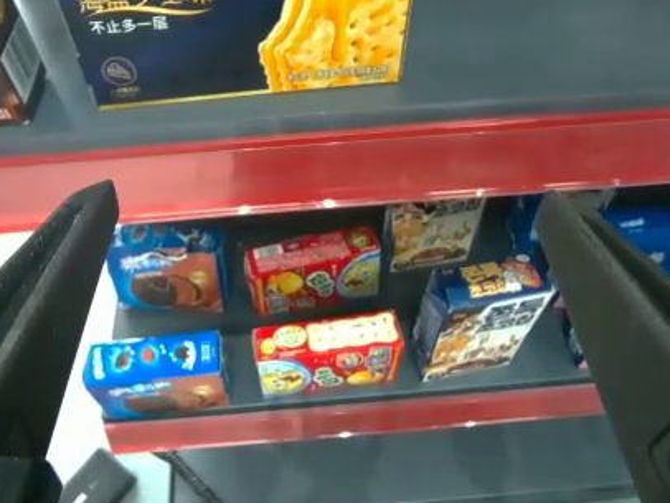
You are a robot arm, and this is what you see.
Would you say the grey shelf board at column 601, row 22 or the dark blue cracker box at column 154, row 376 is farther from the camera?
The dark blue cracker box.
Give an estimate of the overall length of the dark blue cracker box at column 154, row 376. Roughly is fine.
13 centimeters.
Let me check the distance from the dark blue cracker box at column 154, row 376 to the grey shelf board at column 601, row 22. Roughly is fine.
44 centimeters.
